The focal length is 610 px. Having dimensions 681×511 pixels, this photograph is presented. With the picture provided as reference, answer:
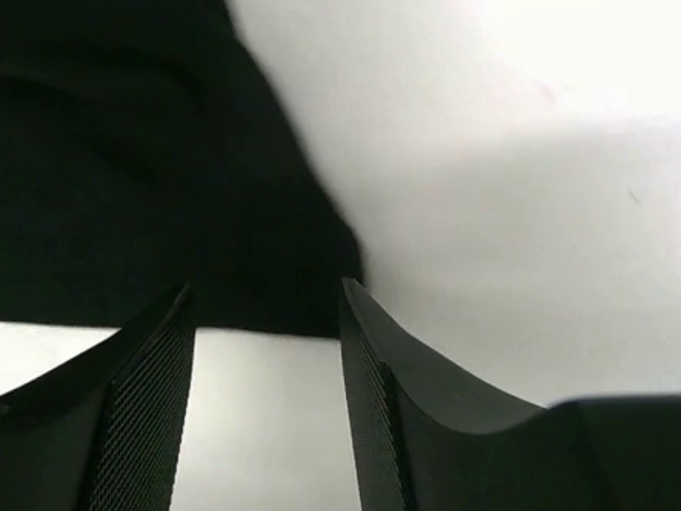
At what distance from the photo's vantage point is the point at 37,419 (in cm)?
6.9

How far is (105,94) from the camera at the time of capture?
18.8cm

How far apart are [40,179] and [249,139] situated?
8.3 centimetres

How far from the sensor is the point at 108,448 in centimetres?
8.4

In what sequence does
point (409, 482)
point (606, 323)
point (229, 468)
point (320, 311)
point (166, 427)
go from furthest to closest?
point (229, 468) > point (320, 311) > point (606, 323) > point (166, 427) > point (409, 482)

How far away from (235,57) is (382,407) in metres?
0.119

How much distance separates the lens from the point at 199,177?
0.616 ft

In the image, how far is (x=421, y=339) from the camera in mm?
184

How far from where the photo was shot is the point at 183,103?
0.591ft

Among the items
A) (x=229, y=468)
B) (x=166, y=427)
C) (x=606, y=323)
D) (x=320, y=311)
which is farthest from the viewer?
(x=229, y=468)

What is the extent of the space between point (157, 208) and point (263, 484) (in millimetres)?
106

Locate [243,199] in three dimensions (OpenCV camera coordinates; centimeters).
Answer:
(-3.1, -1.8, 18.8)

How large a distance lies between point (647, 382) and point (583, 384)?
1.6 cm

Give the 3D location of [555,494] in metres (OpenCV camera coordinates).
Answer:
(0.014, 0.016, 0.043)

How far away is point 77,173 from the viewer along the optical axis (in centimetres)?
20.1

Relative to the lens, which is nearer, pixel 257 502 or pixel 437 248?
pixel 437 248

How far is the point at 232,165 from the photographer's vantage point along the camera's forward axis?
0.609ft

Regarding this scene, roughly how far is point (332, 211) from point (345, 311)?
0.159 feet

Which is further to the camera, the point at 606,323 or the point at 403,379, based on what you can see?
the point at 606,323

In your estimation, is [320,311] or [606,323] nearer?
[606,323]

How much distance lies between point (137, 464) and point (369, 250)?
3.89 inches

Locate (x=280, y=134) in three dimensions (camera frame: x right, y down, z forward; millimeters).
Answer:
(-18, -36, 178)

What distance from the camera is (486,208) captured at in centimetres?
16.7
